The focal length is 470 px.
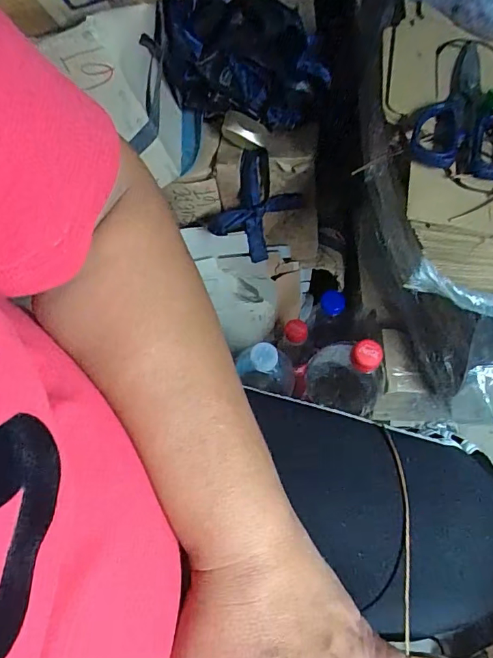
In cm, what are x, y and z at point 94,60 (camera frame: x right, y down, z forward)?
(-12.3, -21.7, 40.0)

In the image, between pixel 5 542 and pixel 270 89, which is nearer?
pixel 5 542

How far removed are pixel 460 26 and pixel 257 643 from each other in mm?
517

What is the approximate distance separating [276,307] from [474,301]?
31.2 cm

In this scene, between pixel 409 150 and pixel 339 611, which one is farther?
pixel 409 150

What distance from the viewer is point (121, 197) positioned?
239 mm

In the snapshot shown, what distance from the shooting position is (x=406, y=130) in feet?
1.30

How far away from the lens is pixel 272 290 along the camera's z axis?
2.041 feet

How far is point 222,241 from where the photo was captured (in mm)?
563

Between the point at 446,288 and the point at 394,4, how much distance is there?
0.33 m

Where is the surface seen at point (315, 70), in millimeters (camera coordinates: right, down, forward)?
(72, -265, 499)

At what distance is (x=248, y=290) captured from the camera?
2.009ft

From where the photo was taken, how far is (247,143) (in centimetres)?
51.5

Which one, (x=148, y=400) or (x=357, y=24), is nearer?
(x=148, y=400)

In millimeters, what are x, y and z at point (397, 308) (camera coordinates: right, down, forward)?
(189, -25, 586)

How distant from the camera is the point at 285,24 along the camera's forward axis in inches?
18.32

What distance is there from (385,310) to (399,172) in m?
0.24

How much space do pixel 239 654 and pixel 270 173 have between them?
0.44 m

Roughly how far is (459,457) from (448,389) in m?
0.22

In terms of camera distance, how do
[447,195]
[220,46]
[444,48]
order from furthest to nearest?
[220,46], [444,48], [447,195]

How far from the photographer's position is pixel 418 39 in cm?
44.7

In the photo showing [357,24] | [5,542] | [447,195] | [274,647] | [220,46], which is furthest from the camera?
[357,24]

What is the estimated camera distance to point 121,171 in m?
0.24
